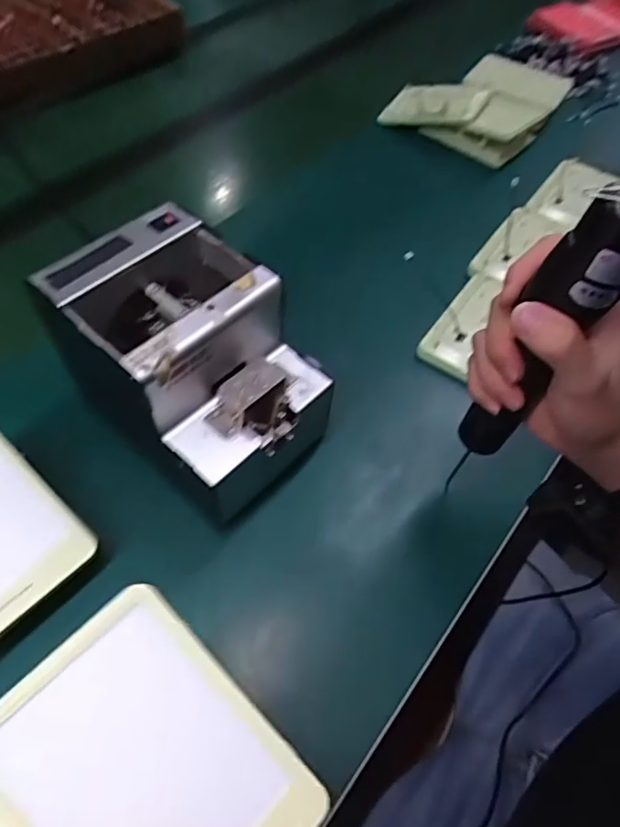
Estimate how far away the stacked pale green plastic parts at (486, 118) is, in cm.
77.1
